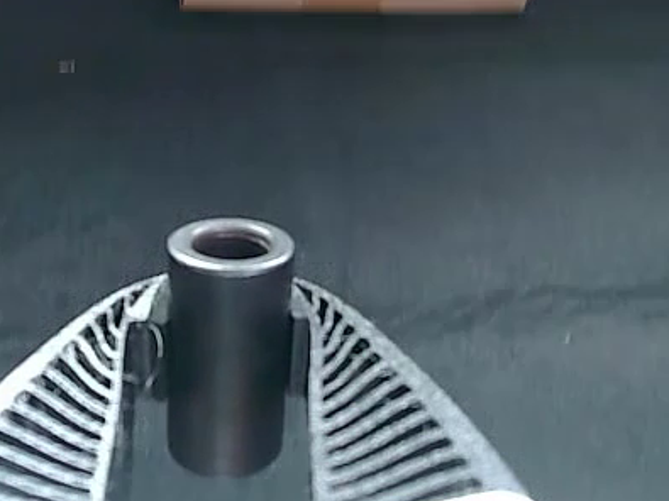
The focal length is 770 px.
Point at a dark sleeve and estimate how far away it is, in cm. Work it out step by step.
Location: (227, 359)
Opposite edges: (165, 344), (290, 349)
Apparent size = sqrt((290 - 165)^2 + (349 - 344)^2) = 125 px
Physical size: about 2.0 cm
Distance = focal length * physical size / apparent size = 770 * 2.0 / 125 = 12.3 cm
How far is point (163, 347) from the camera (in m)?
0.12
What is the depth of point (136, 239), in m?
0.28
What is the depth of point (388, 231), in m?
0.30
